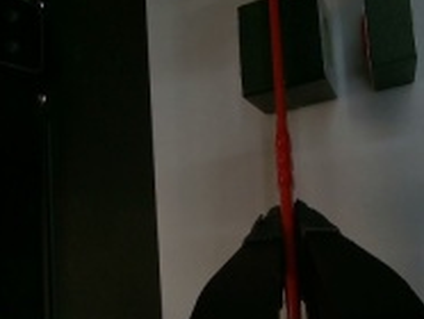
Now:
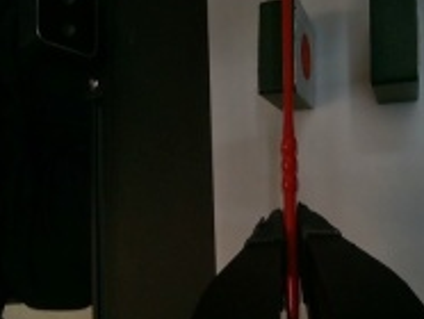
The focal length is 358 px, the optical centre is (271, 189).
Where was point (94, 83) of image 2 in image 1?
[42, 98]
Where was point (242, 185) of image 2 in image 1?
[185, 191]
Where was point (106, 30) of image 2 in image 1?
[53, 46]
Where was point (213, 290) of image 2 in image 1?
on the gripper
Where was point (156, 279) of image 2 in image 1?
[106, 288]
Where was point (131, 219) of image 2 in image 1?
[81, 231]
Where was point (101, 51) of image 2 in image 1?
[48, 67]
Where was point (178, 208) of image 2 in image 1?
[126, 217]
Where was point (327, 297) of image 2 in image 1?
on the gripper
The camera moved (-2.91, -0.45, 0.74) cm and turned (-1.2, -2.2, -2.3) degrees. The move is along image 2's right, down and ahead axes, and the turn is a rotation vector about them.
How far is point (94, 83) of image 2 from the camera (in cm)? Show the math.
Match in image 1: (42, 98)
Lens distortion: small, but non-square pixels can throw off triangulation
Depth ≈ 27.8 cm
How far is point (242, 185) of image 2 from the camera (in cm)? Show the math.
Match in image 1: (185, 191)
Lens distortion: small
With the camera's turn undone = (185, 191) rotated by (1.2, 2.2, 2.3) degrees = (200, 180)
Shift in x = 200 - 242 = -42 px
Pixels from centre = 200 - 271 = -71 px
Depth = (focal length * move right - pixels from centre * move ahead) / shift = (358 * (-2.91) - (-71) * 0.74) / (-42) = (-1041.78 - (-52.54)) / (-42) = -989.24 / (-42) = 23.6 cm
